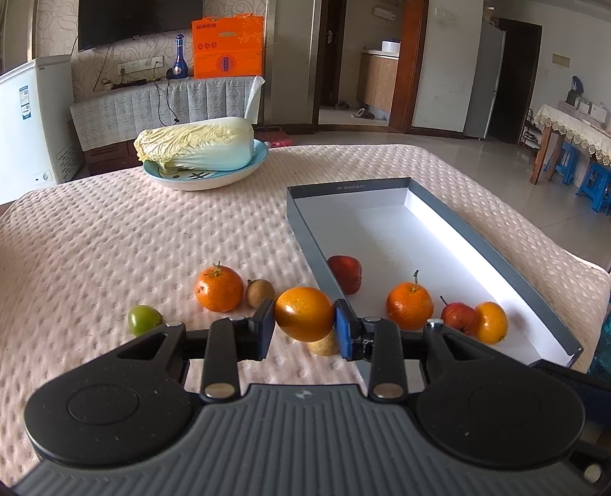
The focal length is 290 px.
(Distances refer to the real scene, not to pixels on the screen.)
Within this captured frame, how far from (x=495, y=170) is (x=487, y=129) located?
119.9 cm

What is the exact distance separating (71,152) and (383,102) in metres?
2.983

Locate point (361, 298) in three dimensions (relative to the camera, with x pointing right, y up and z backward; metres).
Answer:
(0.049, -0.051, -0.238)

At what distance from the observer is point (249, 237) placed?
30.7 cm

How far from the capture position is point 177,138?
375mm

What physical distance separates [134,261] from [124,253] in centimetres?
2.2

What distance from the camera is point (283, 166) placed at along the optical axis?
1.518ft

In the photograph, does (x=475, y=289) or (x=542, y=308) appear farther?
(x=475, y=289)

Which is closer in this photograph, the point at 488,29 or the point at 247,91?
the point at 247,91

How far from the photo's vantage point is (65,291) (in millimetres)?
212

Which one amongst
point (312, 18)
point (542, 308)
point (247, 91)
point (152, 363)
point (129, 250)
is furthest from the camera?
point (312, 18)

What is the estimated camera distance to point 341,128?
96.51 inches

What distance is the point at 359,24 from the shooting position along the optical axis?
2706 mm

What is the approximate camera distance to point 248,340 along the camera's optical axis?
98mm

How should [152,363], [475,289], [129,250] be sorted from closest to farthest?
[152,363] < [475,289] < [129,250]

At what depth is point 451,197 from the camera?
1.384 ft

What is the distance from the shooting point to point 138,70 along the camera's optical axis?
1474mm

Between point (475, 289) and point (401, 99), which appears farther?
point (401, 99)

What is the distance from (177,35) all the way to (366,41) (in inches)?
97.16

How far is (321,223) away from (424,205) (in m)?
0.136

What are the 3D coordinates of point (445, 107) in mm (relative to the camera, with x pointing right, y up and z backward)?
(1456, 1362, -2461)

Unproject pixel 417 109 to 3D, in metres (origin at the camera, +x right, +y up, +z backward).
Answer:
(1.087, 1.253, -2.396)

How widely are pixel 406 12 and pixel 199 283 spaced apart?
9.492 ft
